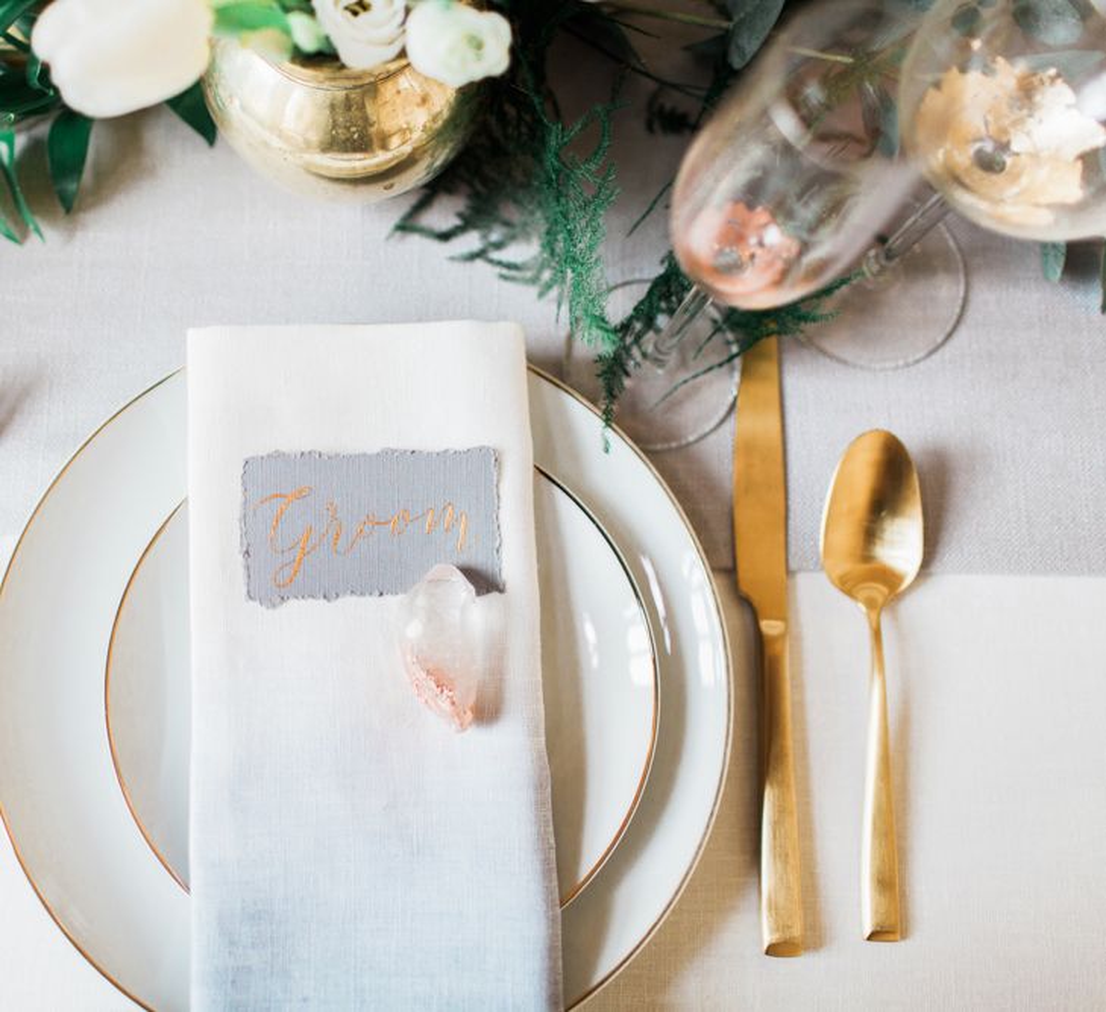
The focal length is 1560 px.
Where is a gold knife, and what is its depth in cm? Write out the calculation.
Location: (774, 633)
Endpoints: (756, 346), (783, 952)
Apparent size = √((783 − 756)² + (952 − 346)²) = 607 px
Actual size ≈ 24.4 cm
Distance = focal length × actual size ÷ apparent size = 1560 × 24.4 ÷ 607 = 62.7 cm
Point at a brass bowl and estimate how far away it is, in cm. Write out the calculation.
Location: (337, 122)
Endpoints: (207, 100), (465, 140)
Apparent size = √((465 − 207)² + (140 − 100)²) = 261 px
Actual size ≈ 9.5 cm
Distance = focal length × actual size ÷ apparent size = 1560 × 9.5 ÷ 261 = 56.8 cm
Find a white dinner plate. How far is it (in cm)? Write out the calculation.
Location: (571, 671)
Endpoints: (106, 694), (653, 685)
Apparent size = √((653 − 106)² + (694 − 685)²) = 547 px
Actual size ≈ 20.6 cm
Distance = focal length × actual size ÷ apparent size = 1560 × 20.6 ÷ 547 = 58.7 cm
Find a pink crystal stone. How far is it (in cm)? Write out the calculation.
Location: (443, 644)
Endpoints: (434, 566), (457, 730)
Apparent size = √((457 − 434)² + (730 − 566)²) = 166 px
Actual size ≈ 6.0 cm
Distance = focal length × actual size ÷ apparent size = 1560 × 6.0 ÷ 166 = 56.4 cm
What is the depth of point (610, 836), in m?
0.574
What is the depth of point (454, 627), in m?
0.571
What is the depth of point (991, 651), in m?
0.640
